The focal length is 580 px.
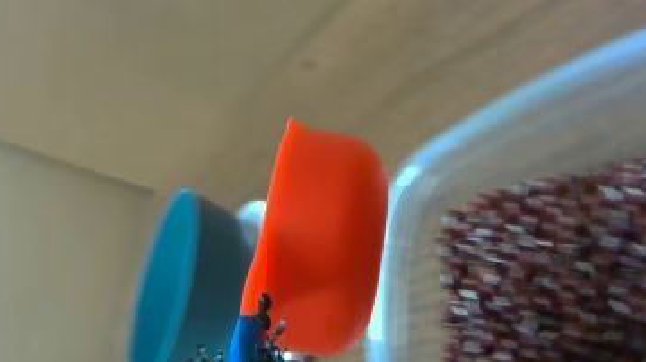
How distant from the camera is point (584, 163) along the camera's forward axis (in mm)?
220

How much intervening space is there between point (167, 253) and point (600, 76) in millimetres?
433

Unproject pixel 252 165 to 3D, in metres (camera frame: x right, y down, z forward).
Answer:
(-0.084, -0.018, 0.677)

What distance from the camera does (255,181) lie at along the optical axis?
0.646 metres

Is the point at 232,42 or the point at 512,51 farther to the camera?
the point at 232,42

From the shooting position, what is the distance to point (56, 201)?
3.759ft

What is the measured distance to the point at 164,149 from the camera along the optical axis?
1017 mm

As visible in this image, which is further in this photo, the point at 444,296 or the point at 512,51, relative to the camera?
the point at 512,51

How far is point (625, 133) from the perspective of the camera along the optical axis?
20.1 cm

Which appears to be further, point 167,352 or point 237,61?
point 237,61

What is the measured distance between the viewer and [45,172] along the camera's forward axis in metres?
1.140

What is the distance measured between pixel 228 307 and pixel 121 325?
0.761 m

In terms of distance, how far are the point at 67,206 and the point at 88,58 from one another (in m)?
0.510

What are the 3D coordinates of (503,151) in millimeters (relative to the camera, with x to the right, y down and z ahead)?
(66, -11, 225)

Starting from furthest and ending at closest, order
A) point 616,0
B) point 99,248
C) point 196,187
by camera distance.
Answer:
point 99,248 > point 196,187 > point 616,0

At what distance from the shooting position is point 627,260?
0.672 feet

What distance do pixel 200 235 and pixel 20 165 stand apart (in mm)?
880

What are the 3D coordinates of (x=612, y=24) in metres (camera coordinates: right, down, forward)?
(0.131, -0.072, 0.279)

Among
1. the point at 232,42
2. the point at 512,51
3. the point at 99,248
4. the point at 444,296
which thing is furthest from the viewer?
the point at 99,248

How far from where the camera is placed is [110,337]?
44.69 inches

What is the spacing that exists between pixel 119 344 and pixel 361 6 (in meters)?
0.779

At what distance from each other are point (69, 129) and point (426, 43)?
2.533 ft

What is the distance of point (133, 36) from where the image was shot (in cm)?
68.9
